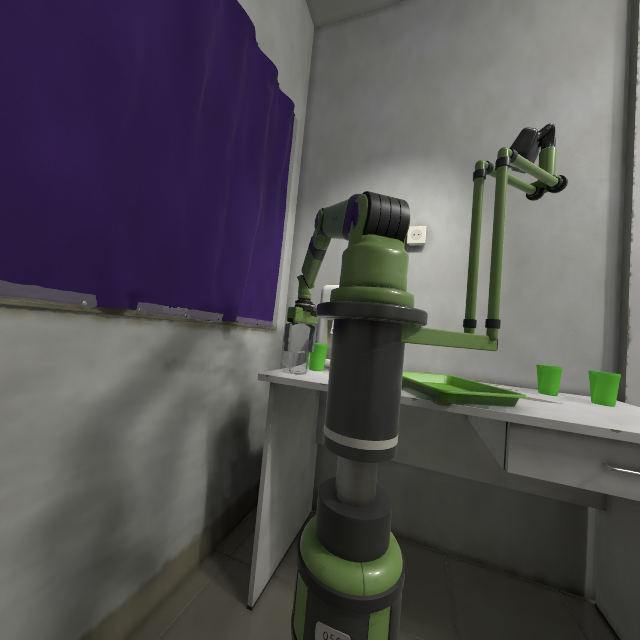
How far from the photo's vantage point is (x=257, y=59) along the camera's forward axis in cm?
110.4

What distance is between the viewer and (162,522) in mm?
848

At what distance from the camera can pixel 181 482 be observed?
908 millimetres

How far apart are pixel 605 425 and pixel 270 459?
0.892 metres

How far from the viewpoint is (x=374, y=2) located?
147.7 cm

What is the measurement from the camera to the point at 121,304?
64.6 cm

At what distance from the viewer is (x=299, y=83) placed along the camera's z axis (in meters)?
1.499

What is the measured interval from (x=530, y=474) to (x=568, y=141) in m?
1.358

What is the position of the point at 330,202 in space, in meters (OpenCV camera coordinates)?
(0.058, -0.644, 1.502)

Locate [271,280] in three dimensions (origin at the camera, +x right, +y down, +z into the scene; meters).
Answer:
(-0.238, -0.194, 1.345)

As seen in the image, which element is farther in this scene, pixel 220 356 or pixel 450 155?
pixel 450 155

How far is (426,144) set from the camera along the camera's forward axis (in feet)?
4.456

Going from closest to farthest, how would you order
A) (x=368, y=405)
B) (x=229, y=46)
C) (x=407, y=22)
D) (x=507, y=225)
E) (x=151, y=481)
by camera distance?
(x=368, y=405), (x=151, y=481), (x=229, y=46), (x=507, y=225), (x=407, y=22)

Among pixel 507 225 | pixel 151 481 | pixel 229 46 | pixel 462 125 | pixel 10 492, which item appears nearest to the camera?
pixel 10 492

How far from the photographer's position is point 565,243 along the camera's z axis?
3.742ft

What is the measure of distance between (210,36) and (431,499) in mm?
1911

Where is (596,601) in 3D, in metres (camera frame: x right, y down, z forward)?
(1.004, 1.022, 0.995)

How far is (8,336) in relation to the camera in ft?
1.632

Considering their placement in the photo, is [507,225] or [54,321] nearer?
[54,321]

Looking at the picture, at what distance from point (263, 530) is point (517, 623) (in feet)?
2.950

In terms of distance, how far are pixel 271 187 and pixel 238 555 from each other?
156.2cm

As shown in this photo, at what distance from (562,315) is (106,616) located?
1.780 meters

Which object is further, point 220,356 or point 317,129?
point 317,129
